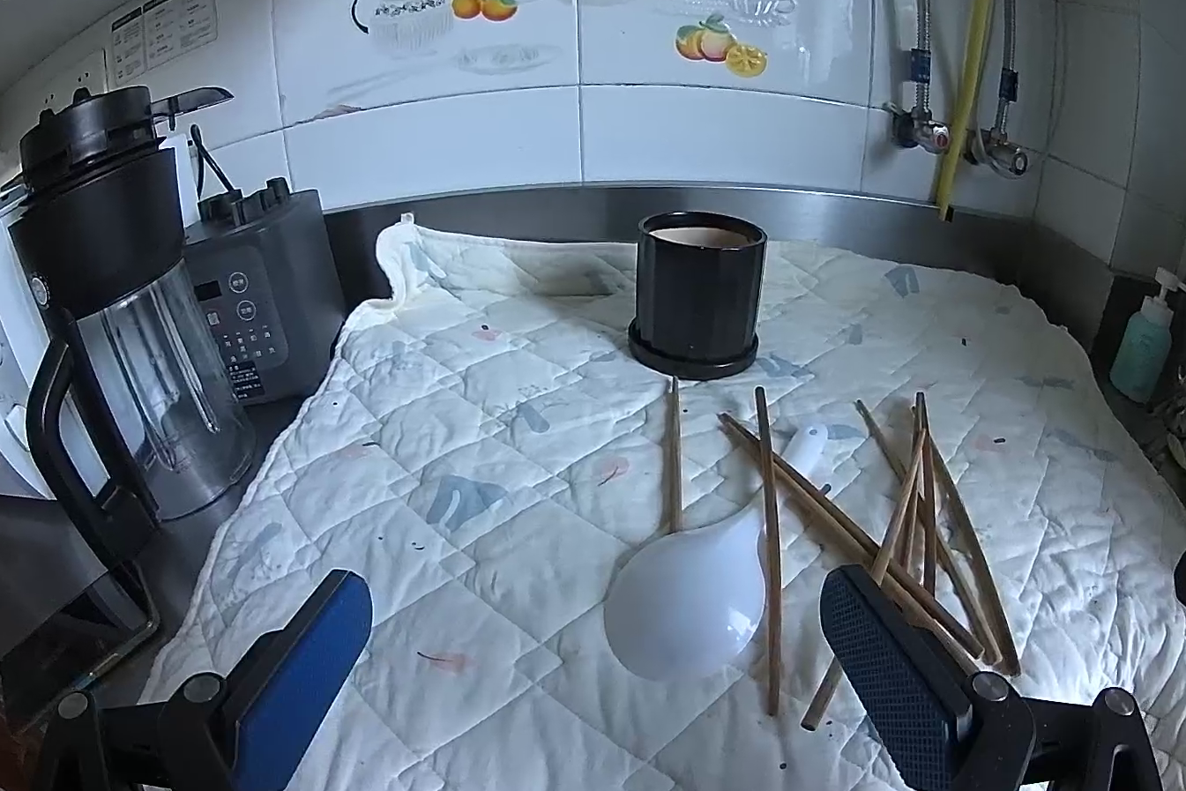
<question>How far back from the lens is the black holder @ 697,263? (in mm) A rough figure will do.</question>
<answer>374</answer>
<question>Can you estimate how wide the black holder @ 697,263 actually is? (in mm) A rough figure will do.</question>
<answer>97</answer>
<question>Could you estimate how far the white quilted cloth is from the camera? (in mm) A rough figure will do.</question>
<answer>180</answer>
